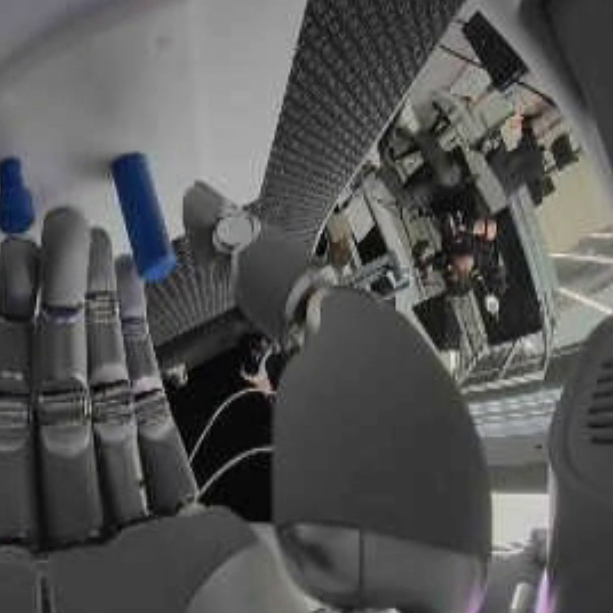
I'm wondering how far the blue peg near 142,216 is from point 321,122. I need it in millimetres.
I'd say 134 mm.
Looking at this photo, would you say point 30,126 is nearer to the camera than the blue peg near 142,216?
Yes
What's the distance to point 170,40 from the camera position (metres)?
Maybe 0.078 m.
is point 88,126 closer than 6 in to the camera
Yes
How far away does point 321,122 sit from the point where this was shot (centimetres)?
About 19.1 cm.
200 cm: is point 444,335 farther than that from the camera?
Yes
